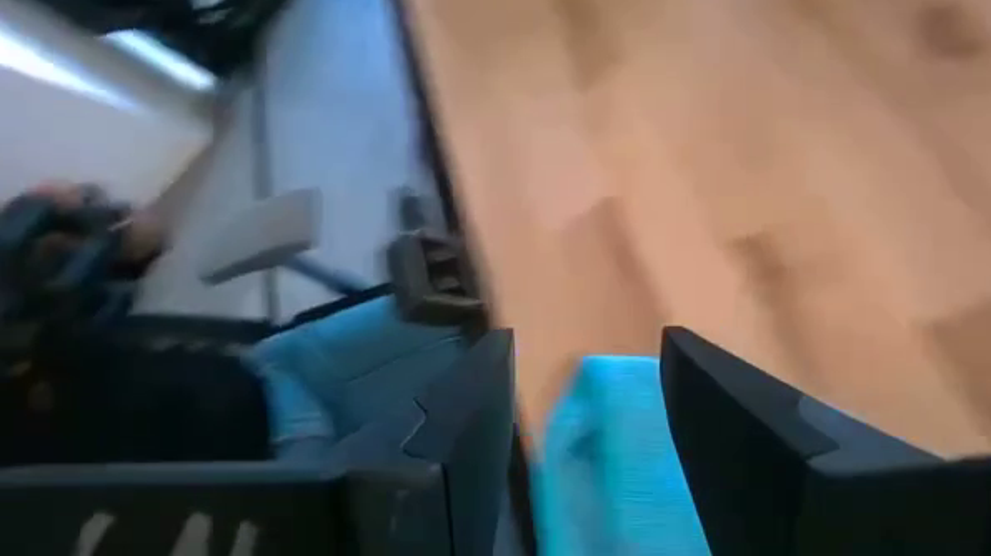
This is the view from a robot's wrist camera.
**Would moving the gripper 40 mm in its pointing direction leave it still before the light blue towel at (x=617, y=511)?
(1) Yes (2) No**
(1) Yes

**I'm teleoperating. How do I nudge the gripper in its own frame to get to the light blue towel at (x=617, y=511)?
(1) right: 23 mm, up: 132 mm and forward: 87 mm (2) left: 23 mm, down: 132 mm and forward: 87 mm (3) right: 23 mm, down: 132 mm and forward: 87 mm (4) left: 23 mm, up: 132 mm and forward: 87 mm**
(3) right: 23 mm, down: 132 mm and forward: 87 mm

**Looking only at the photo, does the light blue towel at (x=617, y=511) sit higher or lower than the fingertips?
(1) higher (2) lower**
(2) lower

